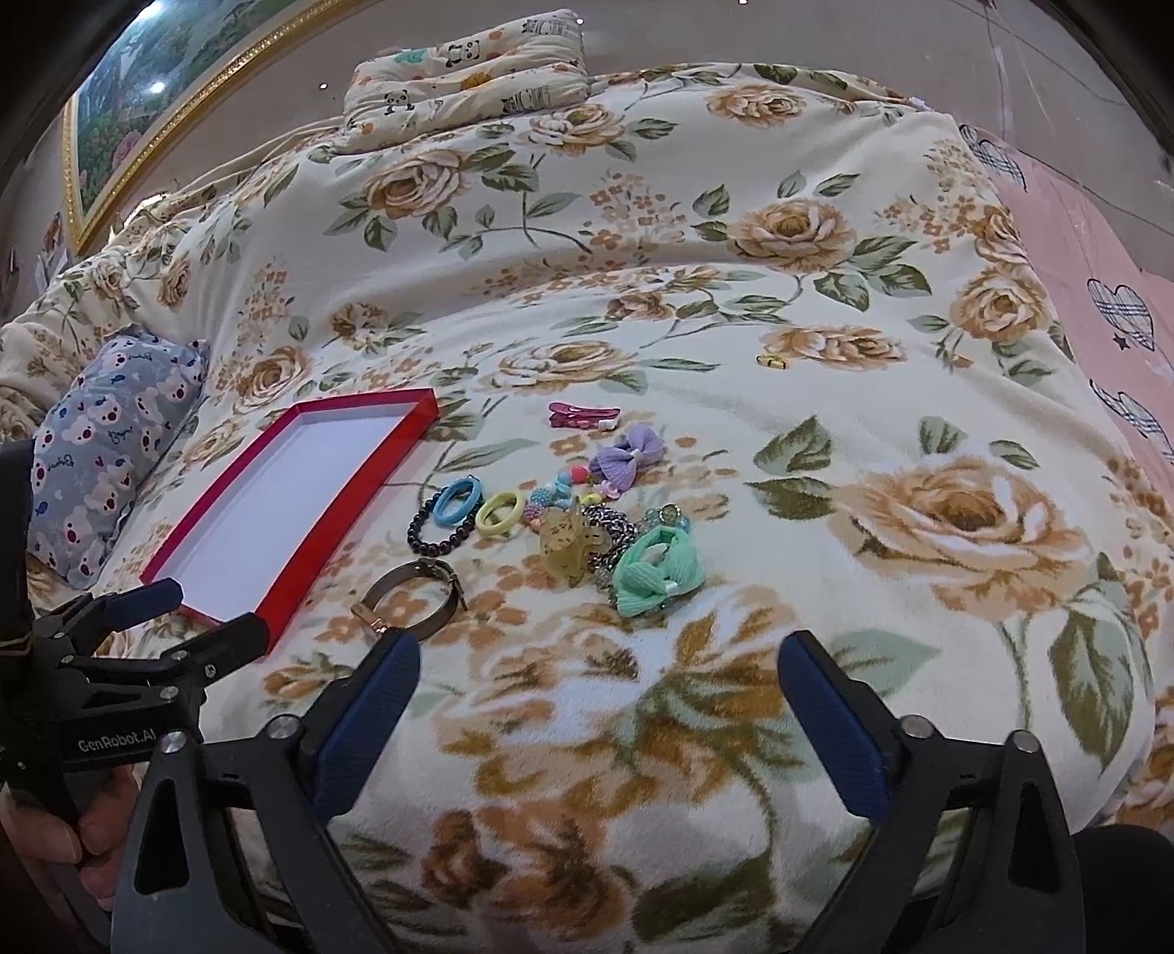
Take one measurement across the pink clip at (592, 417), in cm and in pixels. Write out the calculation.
Actual span ≈ 5.5 cm
Endpoints: (550, 414), (618, 419)
Apparent span = sqrt((618 - 550)^2 + (419 - 414)^2) = 68 px
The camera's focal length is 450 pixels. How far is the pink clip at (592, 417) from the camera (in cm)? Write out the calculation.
Distance from the camera = focal length * actual span / apparent span = 450 * 5.5 / 68 = 36.4 cm
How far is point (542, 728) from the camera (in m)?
0.158
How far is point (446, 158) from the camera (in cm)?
51.9
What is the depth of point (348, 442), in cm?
40.5
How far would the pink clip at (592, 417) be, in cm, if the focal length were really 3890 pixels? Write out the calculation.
Distance from the camera = focal length * actual span / apparent span = 3890 * 5.5 / 68 = 314.6 cm
